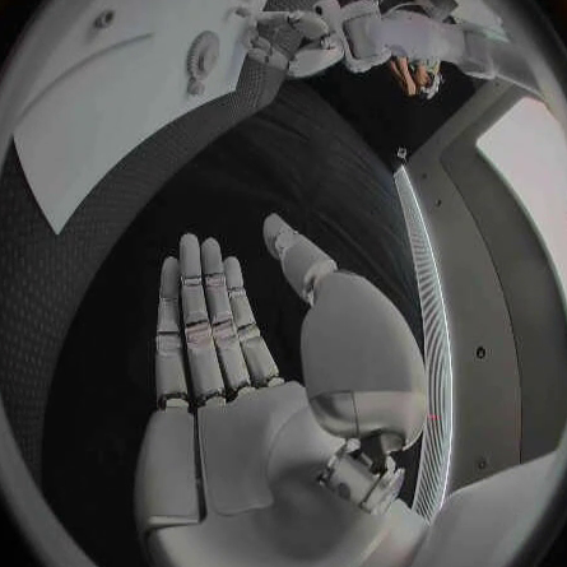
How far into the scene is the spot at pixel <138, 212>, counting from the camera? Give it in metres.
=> 0.21
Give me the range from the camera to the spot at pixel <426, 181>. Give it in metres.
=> 1.84
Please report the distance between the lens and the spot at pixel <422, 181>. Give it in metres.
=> 1.92
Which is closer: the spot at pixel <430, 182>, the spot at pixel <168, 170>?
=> spot at pixel <168, 170>
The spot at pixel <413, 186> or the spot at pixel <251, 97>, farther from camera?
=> spot at pixel <413, 186>
